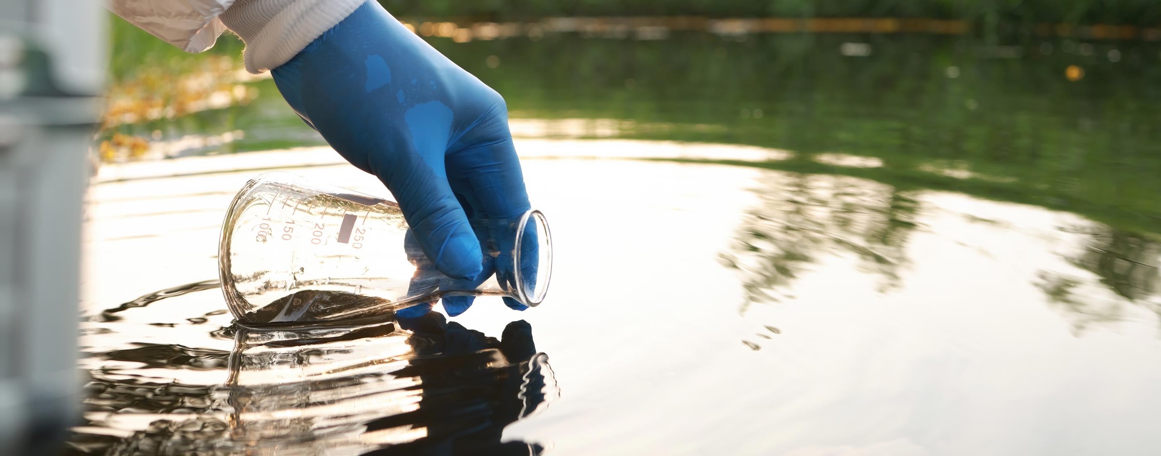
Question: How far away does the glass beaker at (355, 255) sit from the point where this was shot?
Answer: 60.4 cm

